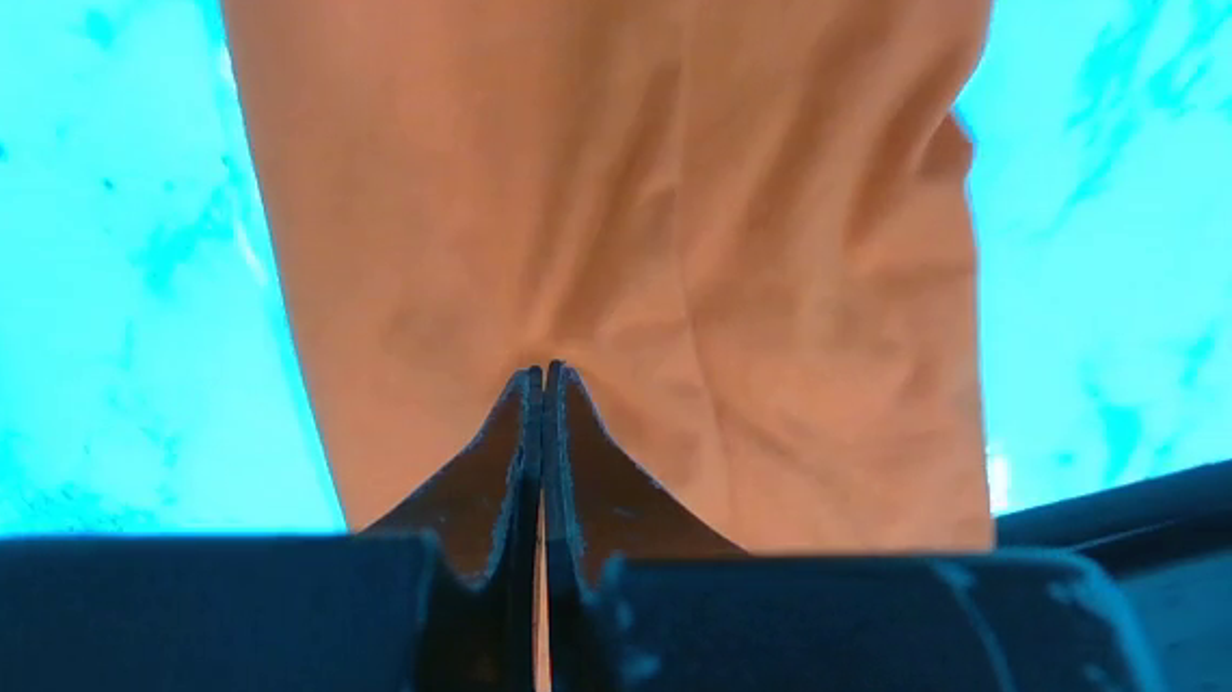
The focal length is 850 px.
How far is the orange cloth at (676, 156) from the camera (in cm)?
23.0
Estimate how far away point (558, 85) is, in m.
0.22
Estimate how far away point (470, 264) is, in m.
0.23
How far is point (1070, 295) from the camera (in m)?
0.27
